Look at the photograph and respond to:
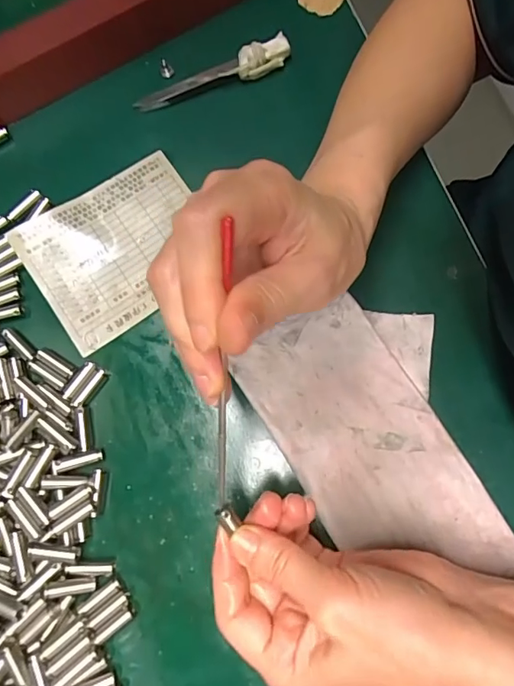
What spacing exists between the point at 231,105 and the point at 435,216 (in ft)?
0.505

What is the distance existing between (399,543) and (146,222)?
23.8 cm

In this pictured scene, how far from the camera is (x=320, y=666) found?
20.1 cm

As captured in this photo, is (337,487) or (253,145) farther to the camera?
(253,145)

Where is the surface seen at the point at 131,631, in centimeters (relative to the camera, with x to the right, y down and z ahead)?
(-6.6, 15.2, 27.0)

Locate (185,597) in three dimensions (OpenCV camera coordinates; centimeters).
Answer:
(-3.8, 13.6, 27.3)

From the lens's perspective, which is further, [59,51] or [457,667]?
[59,51]

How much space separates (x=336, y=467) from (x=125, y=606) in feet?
0.432

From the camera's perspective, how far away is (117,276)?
30.0 centimetres

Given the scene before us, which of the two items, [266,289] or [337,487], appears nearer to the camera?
[266,289]

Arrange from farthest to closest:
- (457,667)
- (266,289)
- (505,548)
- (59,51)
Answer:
(59,51)
(505,548)
(457,667)
(266,289)

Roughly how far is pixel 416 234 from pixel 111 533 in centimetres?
25.1

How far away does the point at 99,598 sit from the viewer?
267mm

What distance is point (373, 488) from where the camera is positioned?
0.273 metres

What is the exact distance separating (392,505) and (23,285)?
0.251 metres

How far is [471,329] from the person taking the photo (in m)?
0.288

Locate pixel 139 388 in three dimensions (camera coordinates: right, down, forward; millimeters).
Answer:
(-69, 26, 291)

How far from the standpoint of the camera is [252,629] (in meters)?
0.217

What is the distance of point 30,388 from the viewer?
281 mm

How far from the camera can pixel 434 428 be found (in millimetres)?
273

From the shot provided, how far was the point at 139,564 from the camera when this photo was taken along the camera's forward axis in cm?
27.7

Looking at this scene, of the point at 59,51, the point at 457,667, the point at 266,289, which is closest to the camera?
the point at 266,289

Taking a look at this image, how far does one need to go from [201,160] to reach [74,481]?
218 mm
